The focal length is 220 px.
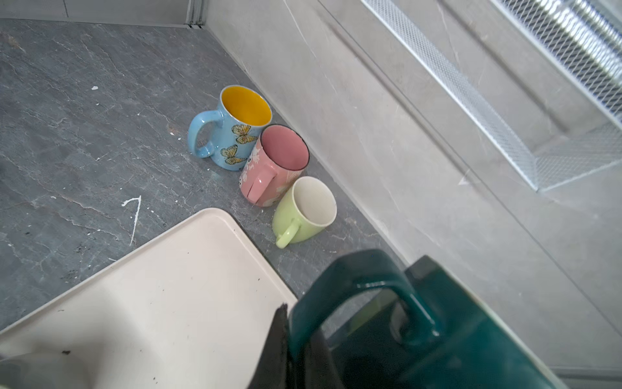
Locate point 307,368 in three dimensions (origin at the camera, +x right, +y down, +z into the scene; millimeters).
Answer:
(2, 48, 64)

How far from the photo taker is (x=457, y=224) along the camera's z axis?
1.538 ft

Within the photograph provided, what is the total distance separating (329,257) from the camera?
42.9 cm

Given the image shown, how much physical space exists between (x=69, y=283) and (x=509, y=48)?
2.120ft

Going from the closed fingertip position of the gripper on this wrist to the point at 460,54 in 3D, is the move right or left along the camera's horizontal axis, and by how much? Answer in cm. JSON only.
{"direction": "right", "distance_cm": 26.5}

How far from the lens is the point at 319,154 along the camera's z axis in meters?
0.592

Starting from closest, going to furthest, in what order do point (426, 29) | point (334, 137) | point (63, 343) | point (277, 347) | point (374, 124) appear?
1. point (277, 347)
2. point (63, 343)
3. point (426, 29)
4. point (374, 124)
5. point (334, 137)

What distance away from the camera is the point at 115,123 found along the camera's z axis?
1.132ft

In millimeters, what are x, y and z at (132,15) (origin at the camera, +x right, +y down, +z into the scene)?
(-390, -393, 510)

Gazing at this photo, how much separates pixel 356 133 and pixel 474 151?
0.227 m

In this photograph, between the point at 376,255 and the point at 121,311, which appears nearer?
the point at 376,255

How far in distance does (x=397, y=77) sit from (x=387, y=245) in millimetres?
350

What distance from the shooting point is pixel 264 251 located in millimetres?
369

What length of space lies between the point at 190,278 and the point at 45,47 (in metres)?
0.419

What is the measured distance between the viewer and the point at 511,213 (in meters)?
0.409

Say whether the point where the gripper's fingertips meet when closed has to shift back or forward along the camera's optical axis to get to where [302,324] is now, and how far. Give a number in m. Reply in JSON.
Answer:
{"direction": "back", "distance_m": 0.024}

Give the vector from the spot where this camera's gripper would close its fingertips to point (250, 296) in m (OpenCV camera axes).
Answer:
(-0.073, 0.089, 0.226)

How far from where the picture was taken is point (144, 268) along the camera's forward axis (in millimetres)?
274

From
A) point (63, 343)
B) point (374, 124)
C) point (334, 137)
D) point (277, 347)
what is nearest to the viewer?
point (277, 347)

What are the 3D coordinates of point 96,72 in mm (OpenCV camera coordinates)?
(-345, -194, 370)

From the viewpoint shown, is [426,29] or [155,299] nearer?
[155,299]

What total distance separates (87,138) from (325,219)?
1.206ft

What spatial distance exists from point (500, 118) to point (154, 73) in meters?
0.634

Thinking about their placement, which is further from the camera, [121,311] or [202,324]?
[202,324]

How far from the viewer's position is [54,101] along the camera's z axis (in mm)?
315

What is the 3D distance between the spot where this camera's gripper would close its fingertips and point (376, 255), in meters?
0.046

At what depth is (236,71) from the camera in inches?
22.20
